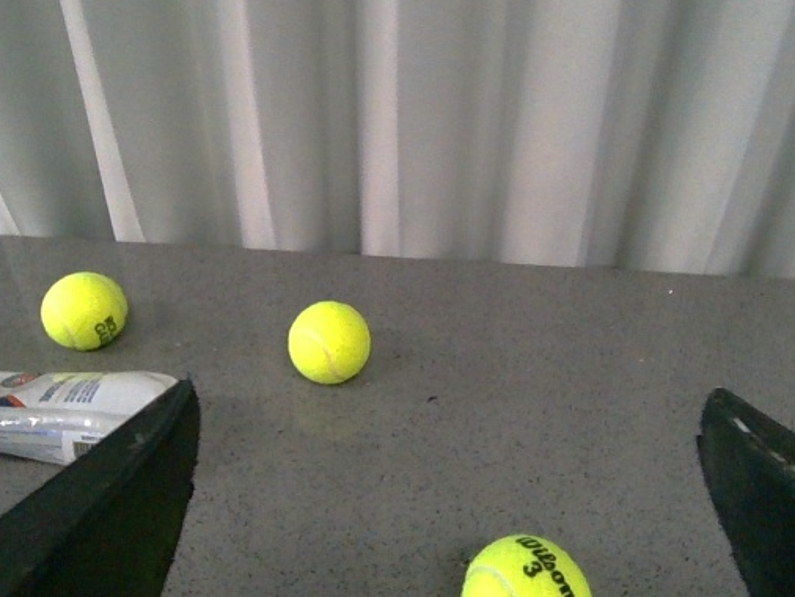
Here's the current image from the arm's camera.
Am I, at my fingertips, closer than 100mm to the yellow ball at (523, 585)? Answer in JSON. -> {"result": false}
